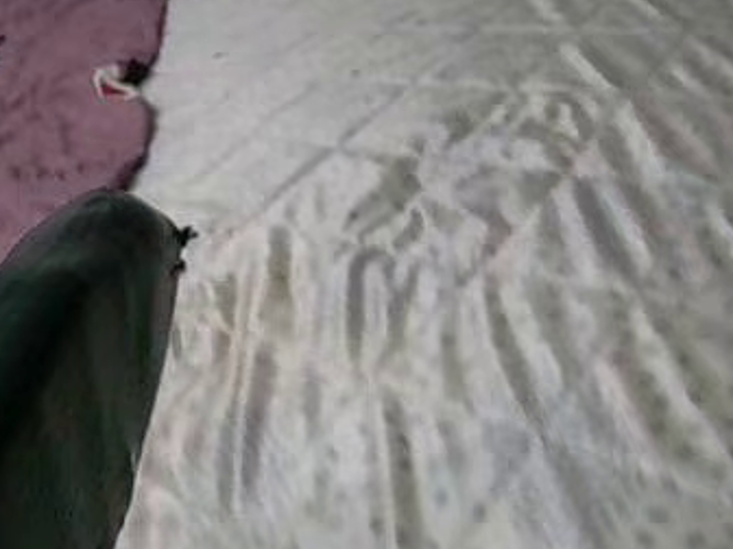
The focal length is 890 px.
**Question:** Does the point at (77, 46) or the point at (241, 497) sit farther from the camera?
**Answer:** point at (77, 46)

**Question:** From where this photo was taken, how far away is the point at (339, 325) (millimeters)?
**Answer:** 506

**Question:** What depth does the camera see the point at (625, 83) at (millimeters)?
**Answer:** 621

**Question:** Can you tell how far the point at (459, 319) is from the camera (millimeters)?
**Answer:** 476

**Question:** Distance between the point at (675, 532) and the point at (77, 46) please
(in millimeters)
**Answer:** 880

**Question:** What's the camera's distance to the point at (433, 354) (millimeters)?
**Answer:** 461

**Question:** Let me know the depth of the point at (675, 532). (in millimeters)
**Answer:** 340

